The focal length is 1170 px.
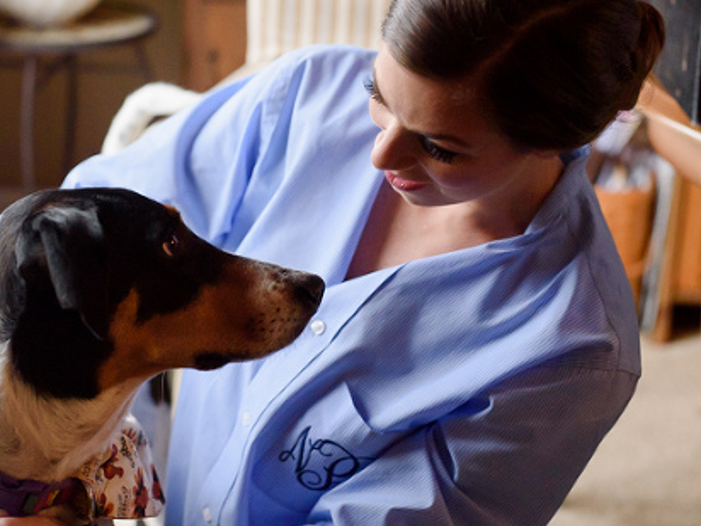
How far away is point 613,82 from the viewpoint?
3.49 ft

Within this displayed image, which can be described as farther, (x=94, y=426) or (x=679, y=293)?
(x=679, y=293)

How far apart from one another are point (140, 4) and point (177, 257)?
230 centimetres

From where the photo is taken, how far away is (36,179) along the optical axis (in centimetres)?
328

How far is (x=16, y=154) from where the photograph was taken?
10.7 feet

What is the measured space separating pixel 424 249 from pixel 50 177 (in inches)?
89.5

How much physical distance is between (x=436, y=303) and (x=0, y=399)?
431 millimetres

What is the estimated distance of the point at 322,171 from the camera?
127 cm

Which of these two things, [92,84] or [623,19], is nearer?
[623,19]

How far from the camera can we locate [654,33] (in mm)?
1110

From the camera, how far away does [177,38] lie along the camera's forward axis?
3.21 meters

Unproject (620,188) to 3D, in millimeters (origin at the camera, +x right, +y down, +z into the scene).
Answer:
(610, -171, 2715)

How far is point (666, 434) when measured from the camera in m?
2.50

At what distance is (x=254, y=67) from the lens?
2349mm

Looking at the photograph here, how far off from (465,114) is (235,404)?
423 millimetres

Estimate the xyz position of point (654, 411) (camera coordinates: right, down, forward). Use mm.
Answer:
(649, 317, 2575)

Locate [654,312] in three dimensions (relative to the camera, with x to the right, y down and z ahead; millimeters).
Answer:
(723, 117, 2866)

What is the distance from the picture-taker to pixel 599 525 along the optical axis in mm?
2210

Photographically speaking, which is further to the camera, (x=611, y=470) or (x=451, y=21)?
(x=611, y=470)

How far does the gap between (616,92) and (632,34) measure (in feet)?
0.17

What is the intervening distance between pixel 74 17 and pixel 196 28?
308 mm

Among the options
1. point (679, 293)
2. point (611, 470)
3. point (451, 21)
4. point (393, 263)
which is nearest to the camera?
point (451, 21)

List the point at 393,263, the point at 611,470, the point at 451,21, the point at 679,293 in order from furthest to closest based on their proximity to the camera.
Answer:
1. the point at 679,293
2. the point at 611,470
3. the point at 393,263
4. the point at 451,21
